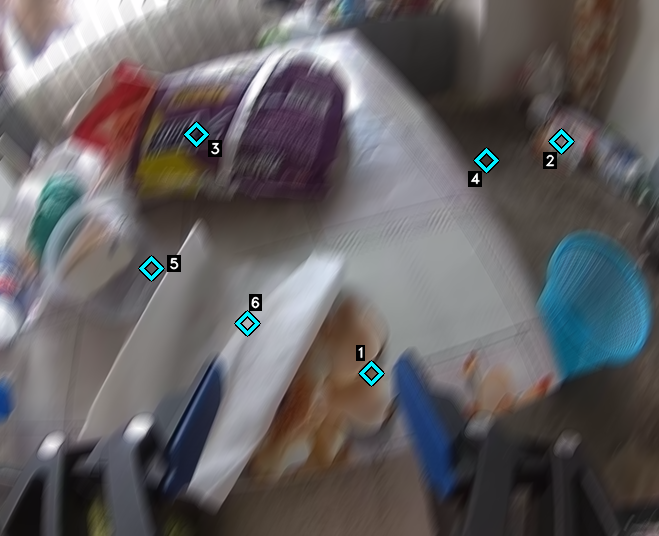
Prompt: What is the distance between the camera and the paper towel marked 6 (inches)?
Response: About 7 inches from the camera.

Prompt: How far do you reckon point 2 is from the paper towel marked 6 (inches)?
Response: approx 50 inches

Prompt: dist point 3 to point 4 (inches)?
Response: Approximately 39 inches.

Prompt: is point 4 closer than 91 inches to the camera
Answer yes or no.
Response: Yes.

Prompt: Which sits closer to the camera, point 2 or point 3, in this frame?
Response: Point 3 is nearer.

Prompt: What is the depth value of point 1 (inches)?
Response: Around 6 inches.

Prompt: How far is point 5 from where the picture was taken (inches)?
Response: I'd say 7 inches.

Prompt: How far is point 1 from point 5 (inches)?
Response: About 6 inches, straight-line.

